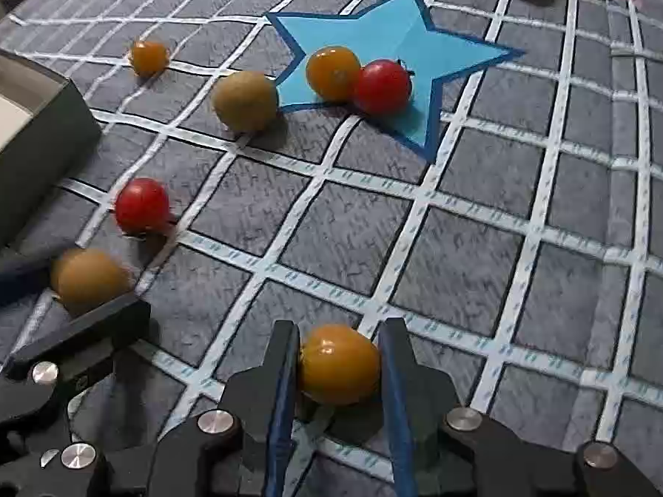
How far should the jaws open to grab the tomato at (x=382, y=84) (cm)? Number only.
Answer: 2.2
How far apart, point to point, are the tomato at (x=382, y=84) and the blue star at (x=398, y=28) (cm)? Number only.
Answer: 6.4
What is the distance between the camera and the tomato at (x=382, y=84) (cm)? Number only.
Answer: 16.9
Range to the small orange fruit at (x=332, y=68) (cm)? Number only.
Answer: 17.5
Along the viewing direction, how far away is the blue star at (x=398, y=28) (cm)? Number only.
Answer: 21.3
